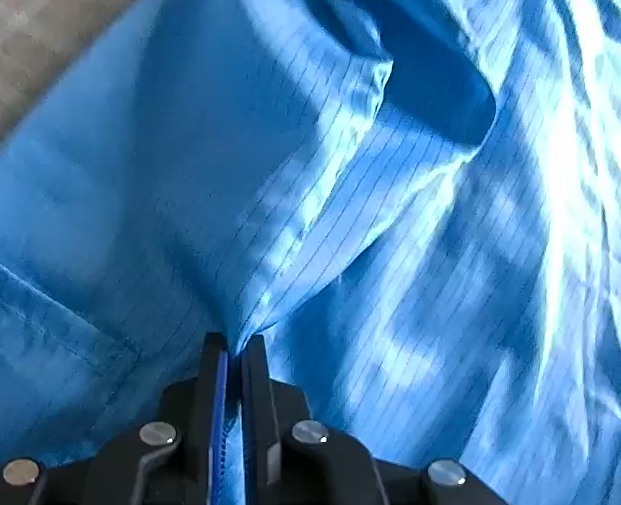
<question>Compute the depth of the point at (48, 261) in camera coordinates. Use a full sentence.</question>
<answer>The point at (48, 261) appears at a camera distance of 14.3 cm.</answer>
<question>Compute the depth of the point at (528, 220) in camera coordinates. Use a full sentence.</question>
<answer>The point at (528, 220) appears at a camera distance of 18.7 cm.</answer>
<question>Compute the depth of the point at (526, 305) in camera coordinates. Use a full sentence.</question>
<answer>The point at (526, 305) appears at a camera distance of 17.9 cm.</answer>
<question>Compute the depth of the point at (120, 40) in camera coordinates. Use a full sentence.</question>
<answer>The point at (120, 40) appears at a camera distance of 17.0 cm.</answer>
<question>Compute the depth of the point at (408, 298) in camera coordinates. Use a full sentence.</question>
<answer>The point at (408, 298) appears at a camera distance of 16.6 cm.</answer>
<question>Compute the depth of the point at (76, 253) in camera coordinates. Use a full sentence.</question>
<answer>The point at (76, 253) appears at a camera distance of 14.5 cm.</answer>
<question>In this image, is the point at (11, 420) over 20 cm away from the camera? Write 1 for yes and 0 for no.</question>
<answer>0</answer>
